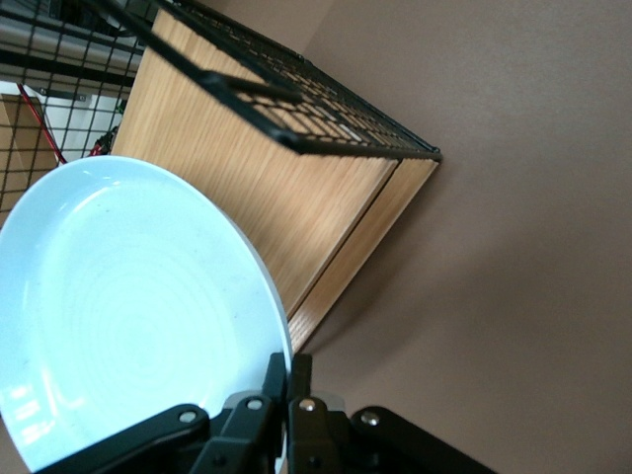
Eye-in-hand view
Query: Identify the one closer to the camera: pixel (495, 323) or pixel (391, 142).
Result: Pixel (391, 142)
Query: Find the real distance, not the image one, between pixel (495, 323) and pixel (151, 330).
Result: 26.4 cm
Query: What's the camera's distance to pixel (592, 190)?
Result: 27.0 cm
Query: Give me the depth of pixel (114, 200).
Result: 17.8 cm
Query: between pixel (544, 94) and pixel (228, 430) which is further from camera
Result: Pixel (544, 94)
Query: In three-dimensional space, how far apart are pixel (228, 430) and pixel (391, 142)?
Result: 16.7 cm
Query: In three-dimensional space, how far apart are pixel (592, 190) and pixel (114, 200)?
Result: 30.6 cm
